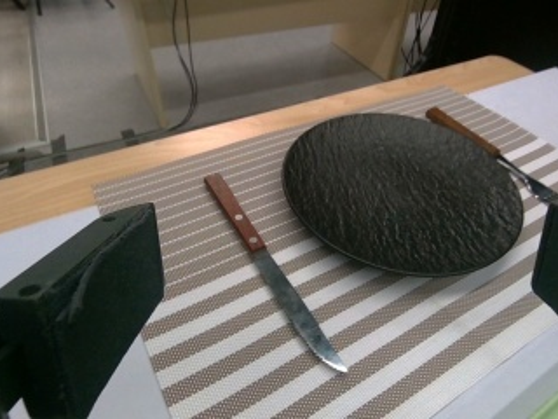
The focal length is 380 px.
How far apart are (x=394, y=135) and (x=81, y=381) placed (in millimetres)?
370

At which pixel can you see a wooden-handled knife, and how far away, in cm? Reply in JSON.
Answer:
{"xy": [272, 266], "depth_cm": 28.2}

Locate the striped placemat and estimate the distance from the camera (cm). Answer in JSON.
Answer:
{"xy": [225, 350], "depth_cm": 24.1}

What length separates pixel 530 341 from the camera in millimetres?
244

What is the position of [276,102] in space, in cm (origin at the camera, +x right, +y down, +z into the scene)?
(-0.9, -51.1, 181.2)

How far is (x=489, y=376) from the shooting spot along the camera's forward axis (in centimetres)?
22.8

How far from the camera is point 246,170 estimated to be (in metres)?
0.366

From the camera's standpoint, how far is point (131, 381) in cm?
22.8

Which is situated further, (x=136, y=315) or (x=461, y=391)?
(x=461, y=391)

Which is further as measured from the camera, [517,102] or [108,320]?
[517,102]

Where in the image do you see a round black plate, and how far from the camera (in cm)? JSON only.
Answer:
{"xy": [401, 192], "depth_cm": 33.5}

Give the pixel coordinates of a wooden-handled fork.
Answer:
(504,161)

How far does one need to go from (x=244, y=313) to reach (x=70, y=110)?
1.805m

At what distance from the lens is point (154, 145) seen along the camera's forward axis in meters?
0.429

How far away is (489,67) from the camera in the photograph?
1.874 feet

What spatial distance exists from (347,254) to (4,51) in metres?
2.606

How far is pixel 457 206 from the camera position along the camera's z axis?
0.321 metres

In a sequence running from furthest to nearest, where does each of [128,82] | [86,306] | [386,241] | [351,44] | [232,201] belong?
1. [351,44]
2. [128,82]
3. [232,201]
4. [386,241]
5. [86,306]

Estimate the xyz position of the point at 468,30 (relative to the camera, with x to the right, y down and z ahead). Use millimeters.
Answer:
(699, -660, 1340)

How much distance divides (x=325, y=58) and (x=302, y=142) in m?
1.996

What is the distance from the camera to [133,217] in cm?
8.3
